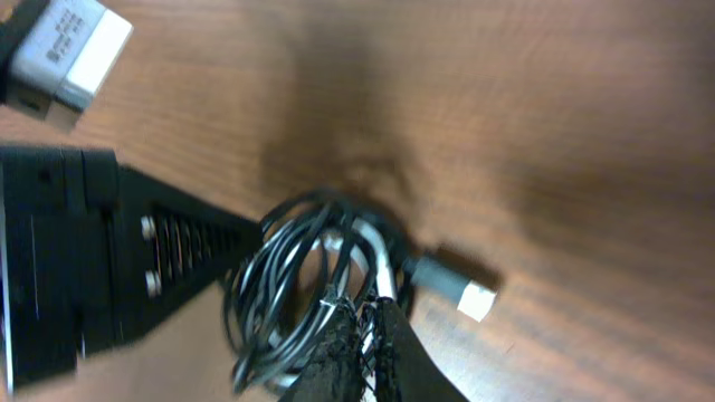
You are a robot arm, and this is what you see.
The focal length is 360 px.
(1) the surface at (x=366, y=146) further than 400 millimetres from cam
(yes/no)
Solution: no
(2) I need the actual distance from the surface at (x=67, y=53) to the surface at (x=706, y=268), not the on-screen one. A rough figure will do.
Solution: 261 millimetres
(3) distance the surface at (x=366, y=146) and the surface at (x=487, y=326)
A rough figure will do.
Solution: 125 millimetres
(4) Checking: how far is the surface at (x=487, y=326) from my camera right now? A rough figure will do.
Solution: 179 millimetres
